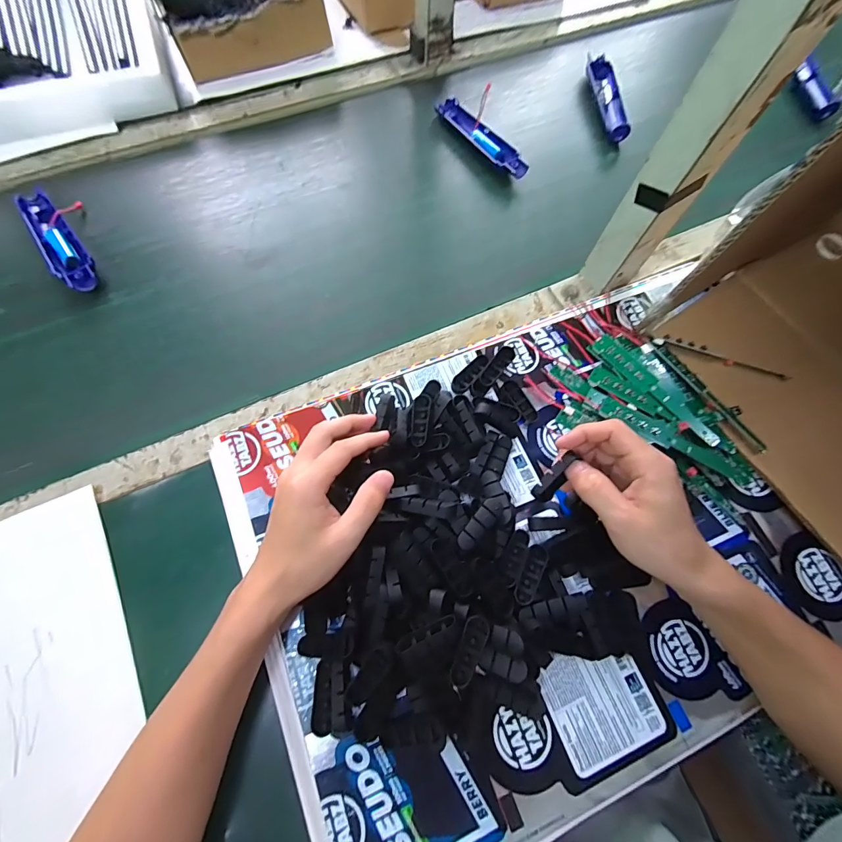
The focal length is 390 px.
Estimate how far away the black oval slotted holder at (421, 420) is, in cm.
35.3
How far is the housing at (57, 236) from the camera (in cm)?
45.1
